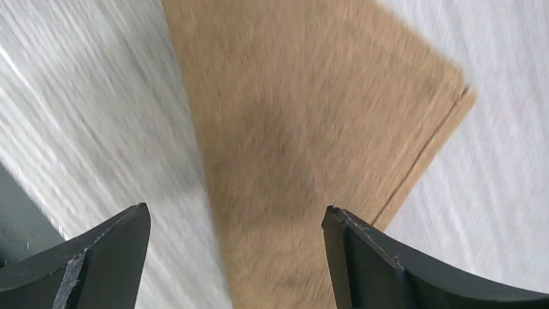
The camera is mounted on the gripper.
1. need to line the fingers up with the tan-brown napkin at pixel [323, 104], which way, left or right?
right
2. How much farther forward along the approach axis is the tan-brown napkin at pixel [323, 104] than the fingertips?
7.1 cm
